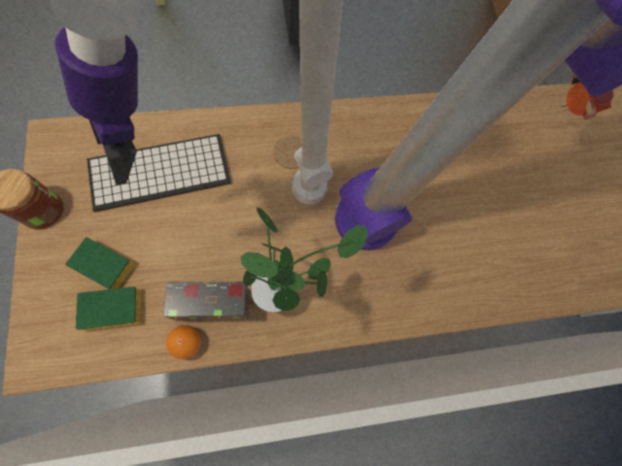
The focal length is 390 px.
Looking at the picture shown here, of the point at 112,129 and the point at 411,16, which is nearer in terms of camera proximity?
the point at 112,129

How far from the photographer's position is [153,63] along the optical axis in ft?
6.41

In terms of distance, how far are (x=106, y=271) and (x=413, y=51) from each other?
1962 millimetres

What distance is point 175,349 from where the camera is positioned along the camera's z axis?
2.368ft

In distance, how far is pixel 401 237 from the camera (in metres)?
0.89

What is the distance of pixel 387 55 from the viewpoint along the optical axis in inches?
82.12

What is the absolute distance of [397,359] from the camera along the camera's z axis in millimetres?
1601

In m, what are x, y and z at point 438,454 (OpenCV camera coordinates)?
(0.496, 0.862, 1.502)

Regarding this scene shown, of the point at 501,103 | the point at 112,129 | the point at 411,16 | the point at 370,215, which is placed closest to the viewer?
the point at 112,129

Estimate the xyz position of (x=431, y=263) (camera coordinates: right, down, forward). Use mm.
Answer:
(271, 69, 873)

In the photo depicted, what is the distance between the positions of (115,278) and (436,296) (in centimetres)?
67.4

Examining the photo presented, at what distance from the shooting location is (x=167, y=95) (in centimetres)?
190.3

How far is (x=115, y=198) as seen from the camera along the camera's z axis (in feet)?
2.77

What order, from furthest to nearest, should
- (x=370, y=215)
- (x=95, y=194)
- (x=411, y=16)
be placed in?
(x=411, y=16) > (x=95, y=194) > (x=370, y=215)

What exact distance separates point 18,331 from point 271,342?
49.6cm

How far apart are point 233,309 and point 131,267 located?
0.851 ft

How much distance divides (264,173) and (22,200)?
476 millimetres

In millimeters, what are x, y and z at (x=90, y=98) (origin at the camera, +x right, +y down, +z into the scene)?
(-218, -133, 383)

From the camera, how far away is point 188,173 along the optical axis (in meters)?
0.88

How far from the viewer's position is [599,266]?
903mm

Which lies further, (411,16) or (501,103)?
(411,16)

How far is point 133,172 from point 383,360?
1.21 meters

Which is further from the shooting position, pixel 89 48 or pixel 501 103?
pixel 501 103
